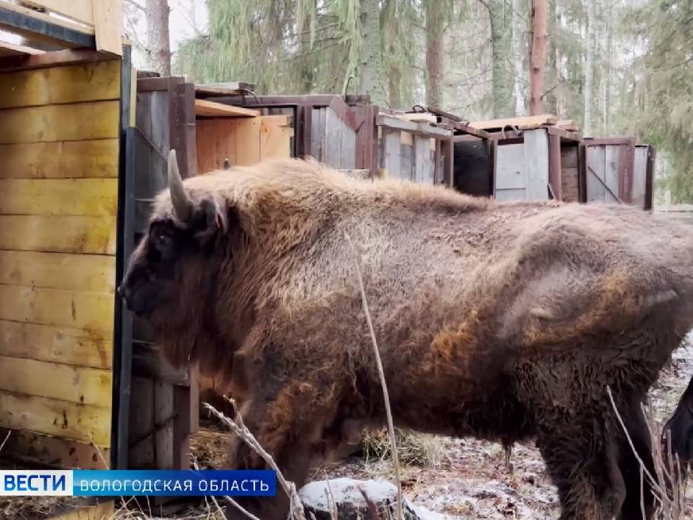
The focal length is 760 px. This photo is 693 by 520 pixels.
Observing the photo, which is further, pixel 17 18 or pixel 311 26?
pixel 311 26

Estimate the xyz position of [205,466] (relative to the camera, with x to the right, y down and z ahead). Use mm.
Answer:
(-976, 1432, 5354)

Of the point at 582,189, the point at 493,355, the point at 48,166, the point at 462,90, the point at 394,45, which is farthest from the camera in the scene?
the point at 462,90

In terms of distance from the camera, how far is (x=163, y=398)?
4.82m

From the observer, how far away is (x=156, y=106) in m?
4.71

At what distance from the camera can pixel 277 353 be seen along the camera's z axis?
377 centimetres

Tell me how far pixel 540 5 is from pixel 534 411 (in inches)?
450

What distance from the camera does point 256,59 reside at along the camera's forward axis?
12614 millimetres

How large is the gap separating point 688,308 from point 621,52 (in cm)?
3854

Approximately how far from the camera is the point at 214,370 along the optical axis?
14.2 ft

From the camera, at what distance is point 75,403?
468 cm

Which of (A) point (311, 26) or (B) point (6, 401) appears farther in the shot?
(A) point (311, 26)

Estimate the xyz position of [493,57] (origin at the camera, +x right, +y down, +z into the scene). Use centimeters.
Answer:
(289, -399, 1489)

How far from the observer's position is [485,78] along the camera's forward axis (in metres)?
33.3

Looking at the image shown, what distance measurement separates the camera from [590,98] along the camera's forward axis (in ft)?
79.3

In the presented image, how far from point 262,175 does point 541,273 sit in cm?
172

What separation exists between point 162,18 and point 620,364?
1012cm

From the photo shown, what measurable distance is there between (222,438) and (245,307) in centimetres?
214

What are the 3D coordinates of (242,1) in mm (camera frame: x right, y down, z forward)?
(-1604, -4015, 11932)

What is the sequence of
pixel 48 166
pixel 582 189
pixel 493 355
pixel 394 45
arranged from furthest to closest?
pixel 394 45
pixel 582 189
pixel 48 166
pixel 493 355

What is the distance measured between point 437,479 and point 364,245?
2.16 metres

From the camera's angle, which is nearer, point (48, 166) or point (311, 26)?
point (48, 166)

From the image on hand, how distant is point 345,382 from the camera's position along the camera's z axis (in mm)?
3661
